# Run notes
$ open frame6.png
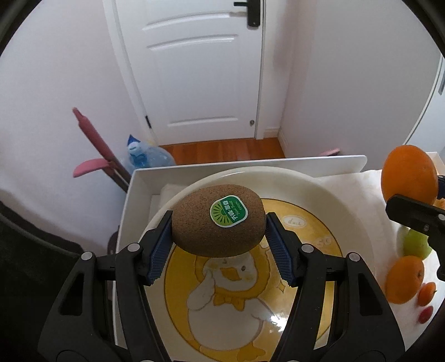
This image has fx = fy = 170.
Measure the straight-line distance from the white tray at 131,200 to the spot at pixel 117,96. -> about 35.3 in
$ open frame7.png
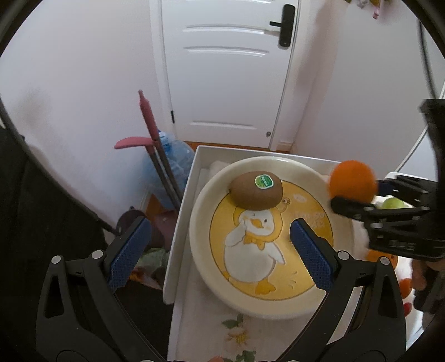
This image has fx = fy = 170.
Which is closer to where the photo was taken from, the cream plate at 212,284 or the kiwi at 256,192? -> the cream plate
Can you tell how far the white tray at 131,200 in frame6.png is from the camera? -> about 5.2 in
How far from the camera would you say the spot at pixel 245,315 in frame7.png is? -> about 5.0 in
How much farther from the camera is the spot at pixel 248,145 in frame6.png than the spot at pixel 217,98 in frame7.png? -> 7.2 in
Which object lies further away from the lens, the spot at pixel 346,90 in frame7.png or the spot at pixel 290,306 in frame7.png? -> the spot at pixel 346,90 in frame7.png
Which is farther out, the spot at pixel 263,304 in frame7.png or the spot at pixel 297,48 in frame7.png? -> the spot at pixel 297,48 in frame7.png
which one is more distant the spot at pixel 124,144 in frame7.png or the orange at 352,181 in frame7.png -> the spot at pixel 124,144 in frame7.png
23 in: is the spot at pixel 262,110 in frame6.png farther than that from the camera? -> yes
